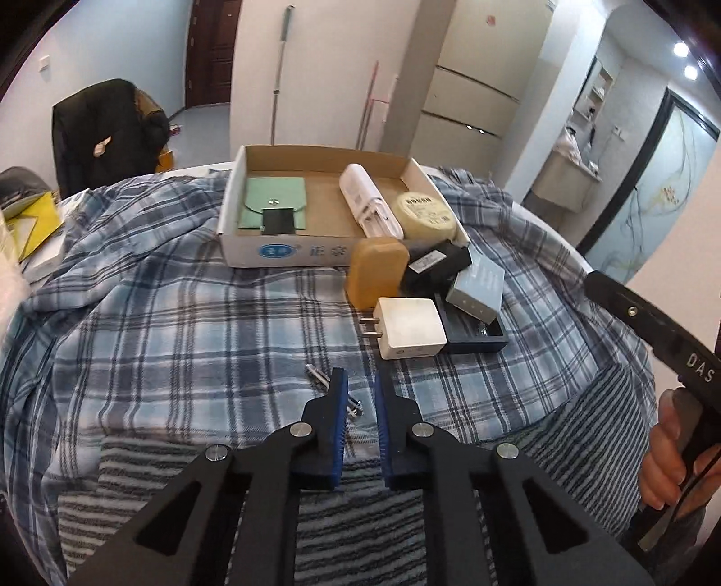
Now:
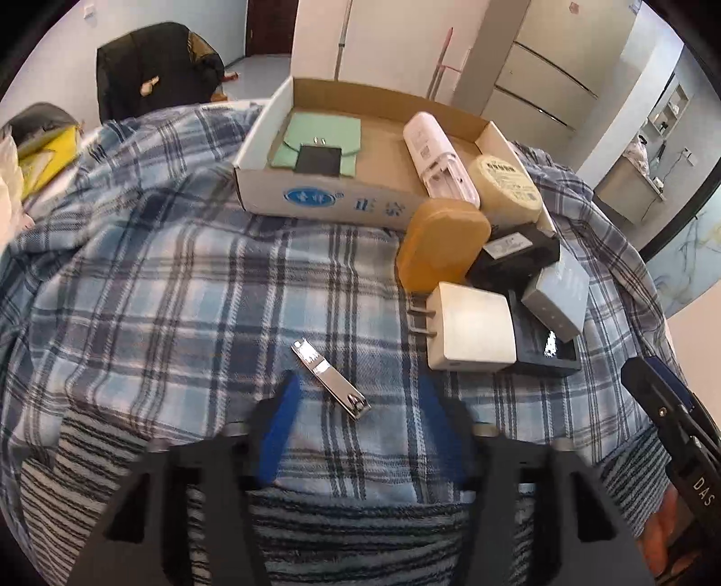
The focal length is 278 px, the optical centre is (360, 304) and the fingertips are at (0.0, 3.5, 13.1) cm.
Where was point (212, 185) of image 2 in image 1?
[195, 247]
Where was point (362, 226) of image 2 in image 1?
[317, 266]
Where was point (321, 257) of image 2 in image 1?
[291, 294]
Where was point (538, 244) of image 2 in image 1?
[451, 255]
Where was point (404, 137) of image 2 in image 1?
[340, 187]
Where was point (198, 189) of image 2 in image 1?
[184, 252]
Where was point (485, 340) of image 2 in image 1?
[420, 332]
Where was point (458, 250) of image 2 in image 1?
[388, 273]
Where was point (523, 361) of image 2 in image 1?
[454, 342]
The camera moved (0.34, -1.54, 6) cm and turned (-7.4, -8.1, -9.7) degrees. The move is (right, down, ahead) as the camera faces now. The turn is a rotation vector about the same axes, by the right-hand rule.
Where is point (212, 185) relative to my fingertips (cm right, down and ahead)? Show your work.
Same point in image 1: (195, 247)
Lens distortion: noticeable, but triangulation still works here
Without the rotation = (195, 247) rotated by (7.4, 8.1, 9.7) degrees = (253, 190)
Shift in x = 253 − 212 = 41 px
Pixels from centre = 253 − 360 = -107 px
Depth = (focal length × move right − pixels from centre × move ahead) / shift = (278 × 0.34 − (-107) × 6) / 41 = (94.52 − (-642)) / 41 = 736.52 / 41 = 18.0 cm
Right of the camera ≈ -11.6 cm
Down from the camera ≈ -9.3 cm
From the fingertips = (right, down, depth) − fingertips = (-11.6, -9.3, 18.0) − (0.0, 3.5, 13.1) = (-11.6, -12.8, 4.9) cm
Between the fingers? no
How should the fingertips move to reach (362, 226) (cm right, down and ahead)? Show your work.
Same point in image 1: (317, 266)
Lens distortion: small
Without the rotation = (317, 266) rotated by (7.4, 8.1, 9.7) degrees = (366, 226)
Shift in x = 366 − 362 = 4 px, too small to triangulate
Depth ≈ 18.0 cm
Right of the camera ≈ 0.2 cm
Down from the camera ≈ -5.2 cm
From the fingertips = (right, down, depth) − fingertips = (0.2, -5.2, 18.0) − (0.0, 3.5, 13.1) = (0.2, -8.7, 4.9) cm
Between the fingers? no
